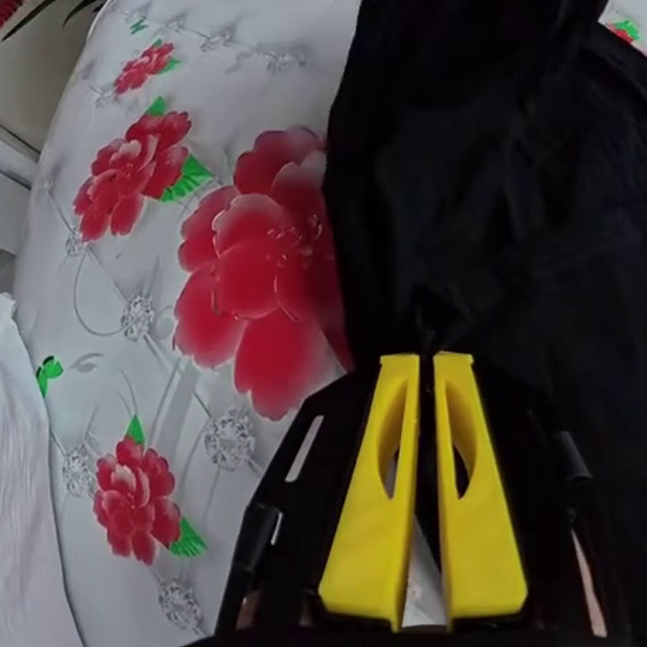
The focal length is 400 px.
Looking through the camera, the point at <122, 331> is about 11.3 in away.
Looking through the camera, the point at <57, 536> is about 10.4 in away.
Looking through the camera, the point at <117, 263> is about 12.3 in away.
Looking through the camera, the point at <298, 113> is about 11.5 in away.
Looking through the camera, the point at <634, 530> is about 5.5 in away.
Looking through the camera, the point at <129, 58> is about 17.5 in away.
